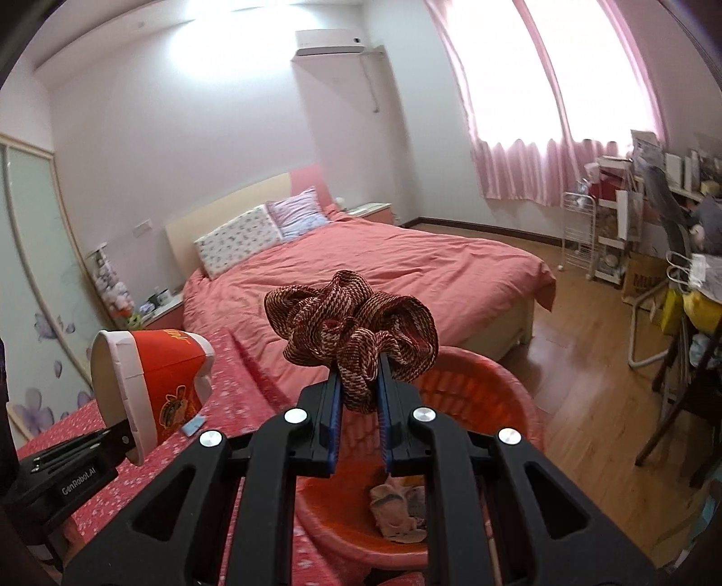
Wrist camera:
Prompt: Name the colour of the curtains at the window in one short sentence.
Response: The curtains are pink.

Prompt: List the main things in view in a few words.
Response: Bed, pillows, basket, scrunchie, curtains, air conditioner

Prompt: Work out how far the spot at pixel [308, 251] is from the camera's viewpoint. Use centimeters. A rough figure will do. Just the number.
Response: 177

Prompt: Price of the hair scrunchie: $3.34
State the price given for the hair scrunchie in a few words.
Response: $3.34

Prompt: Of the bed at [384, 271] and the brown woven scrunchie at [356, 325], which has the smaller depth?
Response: brown woven scrunchie

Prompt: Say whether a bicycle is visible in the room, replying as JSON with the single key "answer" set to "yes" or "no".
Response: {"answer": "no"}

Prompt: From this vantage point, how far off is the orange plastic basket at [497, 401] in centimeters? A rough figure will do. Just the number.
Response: 28

